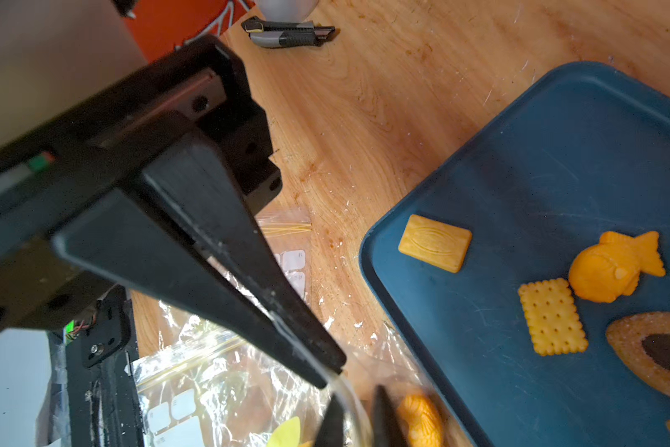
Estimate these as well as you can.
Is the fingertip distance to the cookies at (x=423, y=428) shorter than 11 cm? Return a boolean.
false
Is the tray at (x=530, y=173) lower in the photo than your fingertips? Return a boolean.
false
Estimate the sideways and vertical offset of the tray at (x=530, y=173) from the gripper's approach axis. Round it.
15 cm to the right; 3 cm up
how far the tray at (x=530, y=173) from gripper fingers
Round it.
24 cm
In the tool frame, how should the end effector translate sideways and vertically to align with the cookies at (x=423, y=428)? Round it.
5 cm to the right; 12 cm down
